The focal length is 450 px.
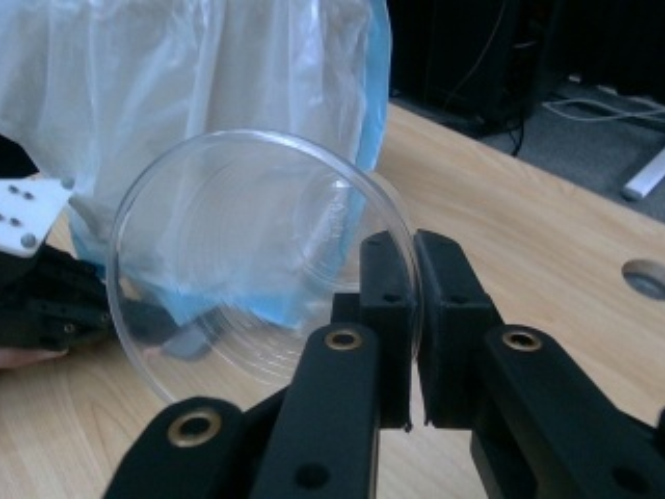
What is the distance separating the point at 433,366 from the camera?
0.263 feet

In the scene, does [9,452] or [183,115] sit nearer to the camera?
[183,115]

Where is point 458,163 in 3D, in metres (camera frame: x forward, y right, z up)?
(0.514, 0.146, 0.100)

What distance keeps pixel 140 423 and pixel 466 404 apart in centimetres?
28.5

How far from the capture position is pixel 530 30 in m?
1.589

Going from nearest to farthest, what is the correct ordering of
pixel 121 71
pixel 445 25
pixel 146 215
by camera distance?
pixel 146 215, pixel 121 71, pixel 445 25

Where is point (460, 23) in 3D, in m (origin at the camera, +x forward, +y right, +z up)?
(1.453, 0.421, 0.741)

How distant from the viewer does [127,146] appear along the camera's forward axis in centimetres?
22.1

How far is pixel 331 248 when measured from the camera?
0.151 metres

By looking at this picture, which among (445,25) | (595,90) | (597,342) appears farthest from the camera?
(595,90)

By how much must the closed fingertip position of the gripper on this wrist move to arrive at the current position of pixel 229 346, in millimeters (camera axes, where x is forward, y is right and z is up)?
(46, -51, -27)

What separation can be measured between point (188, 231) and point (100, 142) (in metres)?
0.098

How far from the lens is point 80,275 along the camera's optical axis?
305 millimetres

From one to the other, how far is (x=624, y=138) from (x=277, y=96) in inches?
73.86

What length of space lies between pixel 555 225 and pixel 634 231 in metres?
0.075

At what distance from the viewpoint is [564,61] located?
1.741m

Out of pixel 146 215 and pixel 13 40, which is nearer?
pixel 146 215

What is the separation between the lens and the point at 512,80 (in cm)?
163.8

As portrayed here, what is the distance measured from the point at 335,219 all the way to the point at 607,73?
7.235 feet

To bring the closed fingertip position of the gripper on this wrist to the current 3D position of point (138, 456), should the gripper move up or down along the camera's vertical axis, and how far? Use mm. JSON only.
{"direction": "down", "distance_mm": 17}

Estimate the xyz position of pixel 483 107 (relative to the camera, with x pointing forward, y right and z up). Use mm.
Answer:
(1618, 552, 521)

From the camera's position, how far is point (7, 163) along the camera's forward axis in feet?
4.116

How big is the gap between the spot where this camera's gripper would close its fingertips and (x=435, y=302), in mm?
33

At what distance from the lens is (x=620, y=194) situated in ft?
4.628

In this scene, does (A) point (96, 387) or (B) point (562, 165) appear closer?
(A) point (96, 387)

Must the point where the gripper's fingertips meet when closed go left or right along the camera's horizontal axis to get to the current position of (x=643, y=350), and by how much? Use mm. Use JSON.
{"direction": "right", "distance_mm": 219}

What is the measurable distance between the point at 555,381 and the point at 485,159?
495 millimetres
